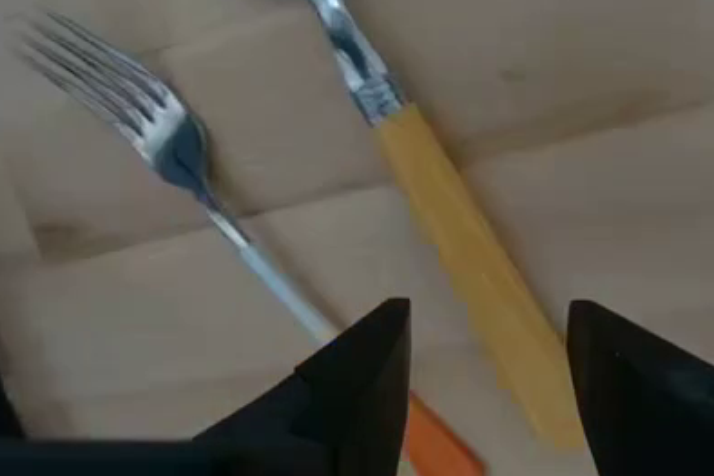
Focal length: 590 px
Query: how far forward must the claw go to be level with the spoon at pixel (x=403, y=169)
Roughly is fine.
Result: 4 centimetres
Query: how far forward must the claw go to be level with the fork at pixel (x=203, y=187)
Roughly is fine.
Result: 6 centimetres
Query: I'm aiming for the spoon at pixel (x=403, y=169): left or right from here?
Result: left
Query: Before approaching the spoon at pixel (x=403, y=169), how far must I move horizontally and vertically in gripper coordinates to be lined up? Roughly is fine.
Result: left: 2 centimetres, up: 2 centimetres
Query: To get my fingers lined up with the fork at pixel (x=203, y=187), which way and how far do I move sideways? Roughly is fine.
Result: left: 8 centimetres
